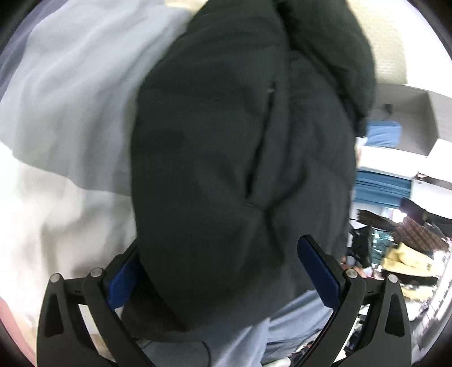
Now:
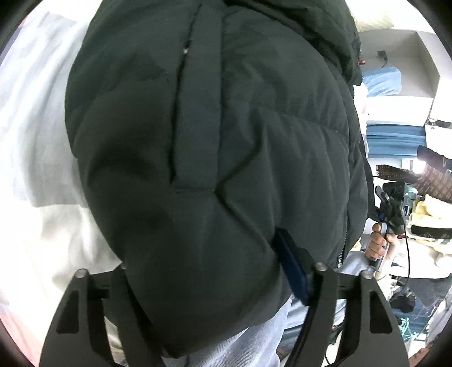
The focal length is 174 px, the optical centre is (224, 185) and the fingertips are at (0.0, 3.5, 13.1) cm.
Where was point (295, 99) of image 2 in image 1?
[327, 152]
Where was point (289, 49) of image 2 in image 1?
[329, 108]
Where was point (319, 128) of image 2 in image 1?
[336, 178]
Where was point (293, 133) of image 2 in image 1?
[321, 179]
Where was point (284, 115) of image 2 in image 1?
[319, 164]
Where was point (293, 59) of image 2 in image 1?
[331, 118]
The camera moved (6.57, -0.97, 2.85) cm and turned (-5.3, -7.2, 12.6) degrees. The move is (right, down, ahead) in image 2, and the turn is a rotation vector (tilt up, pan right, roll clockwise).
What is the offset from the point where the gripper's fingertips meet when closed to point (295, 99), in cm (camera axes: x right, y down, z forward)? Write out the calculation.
Same point in image 1: (327, 152)
Lens distortion: too large to triangulate
Estimated depth ~ 11.4 cm
Right of the camera ~ 5.5 cm
Down from the camera ~ -6.6 cm
From the fingertips = (right, down, depth) - fingertips = (5.5, -6.6, 11.4) - (0.0, 3.5, 13.1) = (5.5, -10.1, -1.7) cm
Between the fingers? no
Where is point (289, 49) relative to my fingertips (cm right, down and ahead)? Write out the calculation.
Same point in image 1: (329, 108)
Lens distortion: too large to triangulate
Estimated depth ~ 11.7 cm
Right of the camera ~ 6.1 cm
Down from the camera ~ -12.8 cm
From the fingertips = (right, down, depth) - fingertips = (6.1, -12.8, 11.7) - (0.0, 3.5, 13.1) = (6.1, -16.3, -1.4) cm
Between the fingers? no
